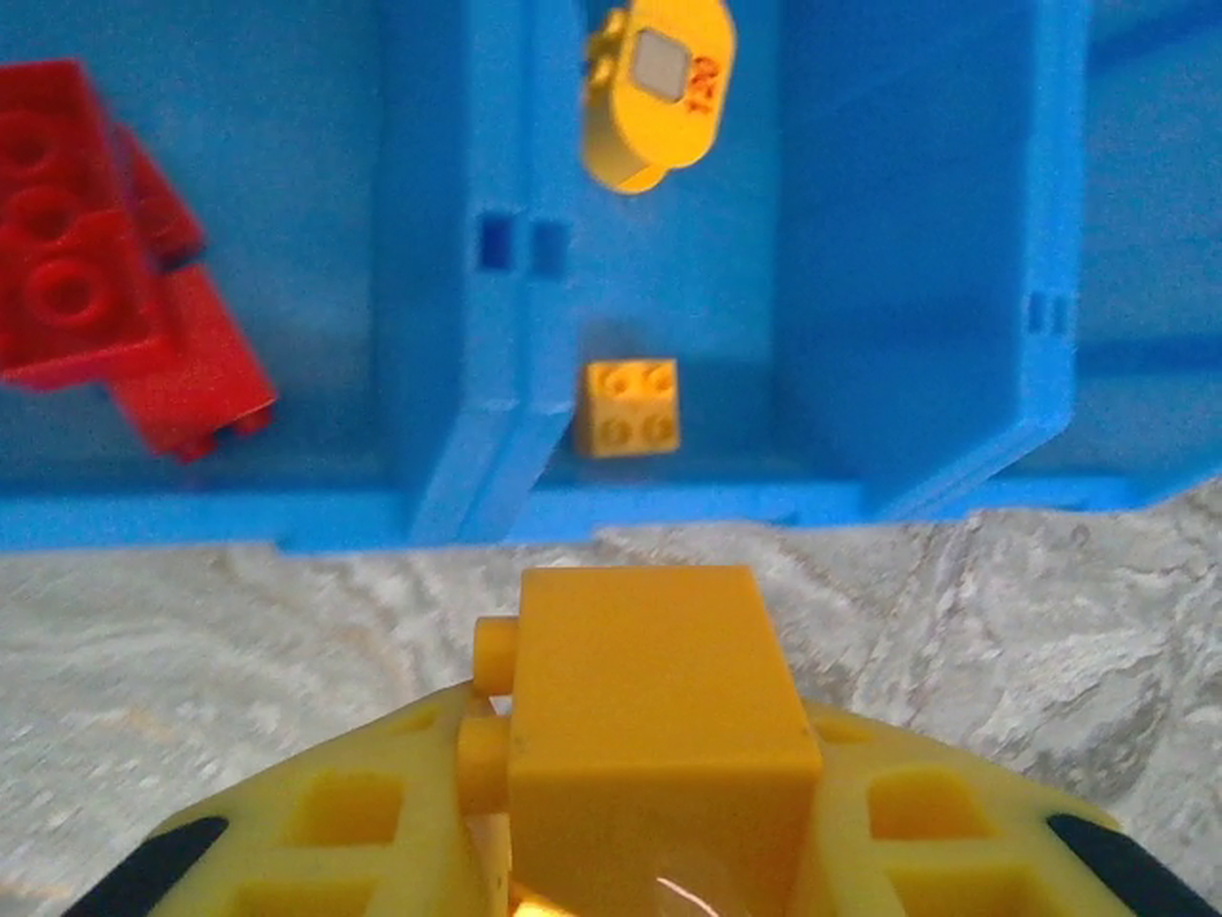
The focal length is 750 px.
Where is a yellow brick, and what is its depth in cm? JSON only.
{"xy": [631, 396], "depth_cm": 25.2}
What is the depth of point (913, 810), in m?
0.071
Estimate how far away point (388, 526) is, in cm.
19.0
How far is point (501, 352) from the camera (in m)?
0.141
